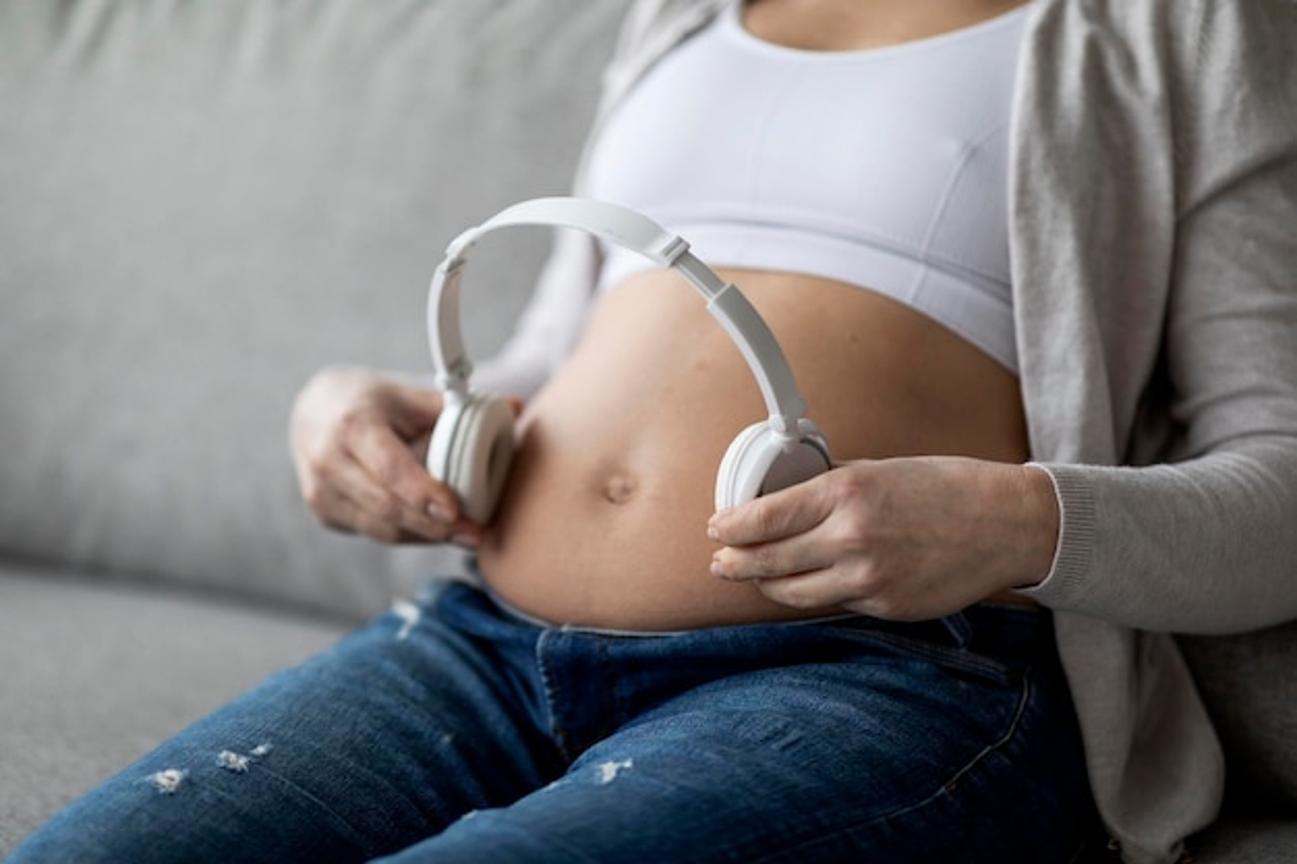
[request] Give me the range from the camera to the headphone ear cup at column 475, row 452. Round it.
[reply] Roughly 1.20 m.
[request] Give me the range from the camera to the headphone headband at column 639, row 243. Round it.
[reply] Roughly 1.03 m.
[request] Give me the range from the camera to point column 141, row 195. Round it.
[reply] Roughly 1.62 m.
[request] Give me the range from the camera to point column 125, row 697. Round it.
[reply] Roughly 1.38 m.
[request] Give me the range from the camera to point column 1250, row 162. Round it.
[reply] Roughly 1.19 m.
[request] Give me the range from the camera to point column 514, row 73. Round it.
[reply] Roughly 1.54 m.
